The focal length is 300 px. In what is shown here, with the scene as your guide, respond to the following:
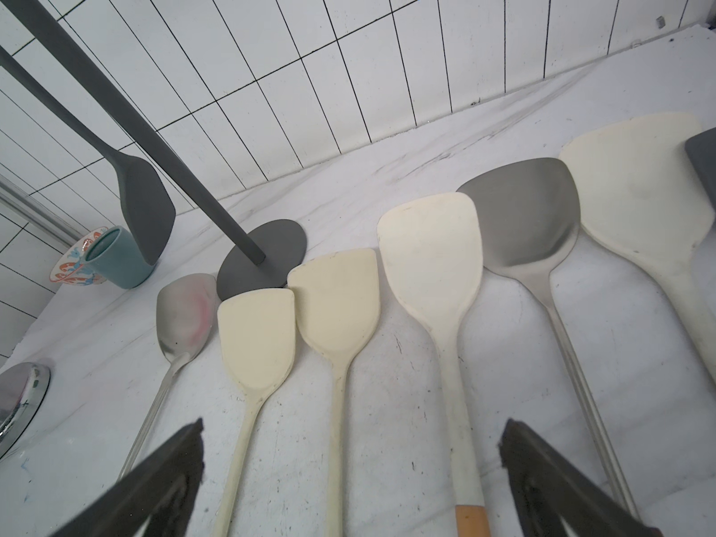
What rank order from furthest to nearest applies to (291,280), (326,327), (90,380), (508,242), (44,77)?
(44,77), (90,380), (291,280), (326,327), (508,242)

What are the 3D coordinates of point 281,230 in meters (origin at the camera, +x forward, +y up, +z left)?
(0.429, 0.051, 0.110)

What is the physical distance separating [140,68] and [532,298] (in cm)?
59.1

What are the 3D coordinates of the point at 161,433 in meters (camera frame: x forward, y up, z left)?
(0.308, -0.161, 0.205)

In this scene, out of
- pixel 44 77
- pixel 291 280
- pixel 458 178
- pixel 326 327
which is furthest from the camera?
pixel 44 77

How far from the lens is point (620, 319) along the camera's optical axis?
0.21 meters

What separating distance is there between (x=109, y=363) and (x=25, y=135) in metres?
0.44

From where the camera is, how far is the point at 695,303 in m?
0.20

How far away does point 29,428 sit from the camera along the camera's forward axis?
1.280 feet

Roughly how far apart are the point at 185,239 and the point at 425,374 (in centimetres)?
48.0

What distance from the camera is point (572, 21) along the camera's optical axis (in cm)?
37.9

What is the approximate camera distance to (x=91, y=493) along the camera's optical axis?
0.30 metres

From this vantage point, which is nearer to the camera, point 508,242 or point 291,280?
point 508,242

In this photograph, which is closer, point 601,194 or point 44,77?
point 601,194

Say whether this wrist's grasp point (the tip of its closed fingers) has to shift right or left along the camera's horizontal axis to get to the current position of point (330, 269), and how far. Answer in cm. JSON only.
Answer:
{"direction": "left", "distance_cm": 2.6}

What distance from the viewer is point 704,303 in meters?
0.20

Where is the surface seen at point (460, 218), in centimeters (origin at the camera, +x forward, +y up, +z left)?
(27.2, 4.2, -9.1)

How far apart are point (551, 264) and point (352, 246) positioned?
0.20 m

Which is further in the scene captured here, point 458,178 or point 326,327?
point 458,178

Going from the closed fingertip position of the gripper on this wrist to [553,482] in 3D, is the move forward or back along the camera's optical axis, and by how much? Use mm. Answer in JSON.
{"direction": "back", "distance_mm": 22}

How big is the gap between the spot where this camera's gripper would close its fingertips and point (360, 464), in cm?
15.4

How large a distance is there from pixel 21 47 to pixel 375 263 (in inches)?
23.85

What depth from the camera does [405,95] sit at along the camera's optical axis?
1.504 feet

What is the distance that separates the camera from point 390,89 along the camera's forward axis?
45.3cm

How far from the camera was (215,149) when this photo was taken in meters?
0.53

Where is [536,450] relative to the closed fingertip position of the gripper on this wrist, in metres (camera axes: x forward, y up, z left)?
(-0.015, 0.006, -0.049)

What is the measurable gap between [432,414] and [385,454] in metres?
0.04
